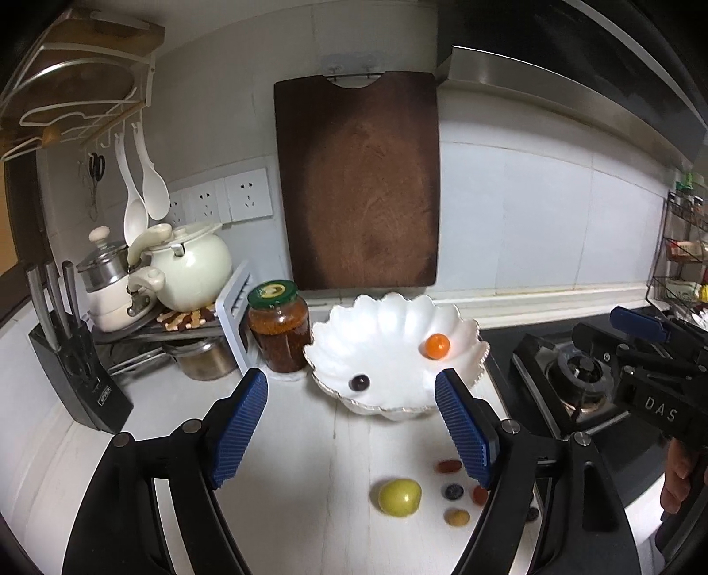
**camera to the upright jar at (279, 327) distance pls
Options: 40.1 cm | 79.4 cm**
40.1 cm

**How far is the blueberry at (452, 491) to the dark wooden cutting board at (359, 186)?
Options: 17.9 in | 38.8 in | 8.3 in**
17.9 in

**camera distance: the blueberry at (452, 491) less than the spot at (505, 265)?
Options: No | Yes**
Yes

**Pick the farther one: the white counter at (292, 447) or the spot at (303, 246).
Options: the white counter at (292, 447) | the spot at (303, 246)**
the spot at (303, 246)

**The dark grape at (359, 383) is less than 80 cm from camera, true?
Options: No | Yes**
Yes

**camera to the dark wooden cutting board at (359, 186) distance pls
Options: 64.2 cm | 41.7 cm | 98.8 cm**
41.7 cm

